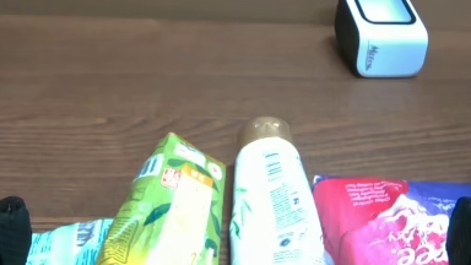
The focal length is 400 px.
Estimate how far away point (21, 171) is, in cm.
33.0
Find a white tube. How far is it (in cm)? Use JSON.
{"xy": [277, 264], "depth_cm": 22.9}
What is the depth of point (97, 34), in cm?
55.8
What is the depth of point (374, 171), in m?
0.356
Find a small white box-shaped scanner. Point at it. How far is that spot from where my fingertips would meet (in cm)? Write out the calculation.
Where the fingertips would meet: at (227, 220), depth ~ 9.5 cm
Small white box-shaped scanner: at (379, 27), depth ~ 48.0 cm
Ahead = object depth - fingertip depth = 48.0 - 9.5 = 38.5 cm
Right of the fingertips ~ 17.9 cm
Down from the fingertips ~ -9.6 cm
Total distance = sqrt(ahead**2 + right**2 + down**2) = sqrt(38.5**2 + 17.9**2 + (-9.6)**2) = 43.5 cm
